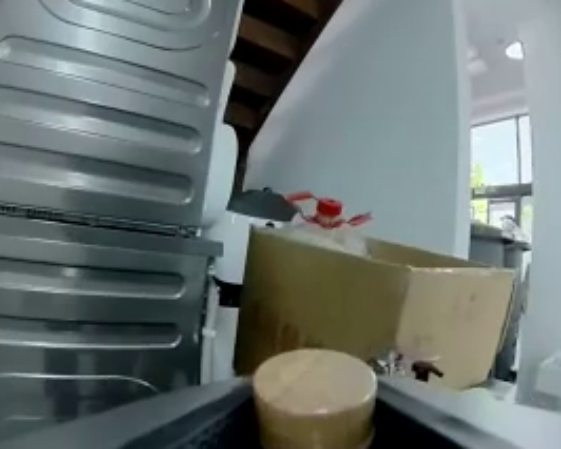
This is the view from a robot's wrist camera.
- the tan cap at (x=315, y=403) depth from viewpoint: 7.3 centimetres
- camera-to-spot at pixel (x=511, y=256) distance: 145.4 centimetres
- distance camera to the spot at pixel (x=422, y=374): 43.6 centimetres
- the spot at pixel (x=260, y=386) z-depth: 8.1 centimetres
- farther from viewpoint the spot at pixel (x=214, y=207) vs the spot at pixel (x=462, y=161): The spot at pixel (x=462, y=161)
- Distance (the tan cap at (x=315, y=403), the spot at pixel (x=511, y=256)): 185.2 centimetres
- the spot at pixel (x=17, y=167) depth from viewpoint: 43.0 centimetres
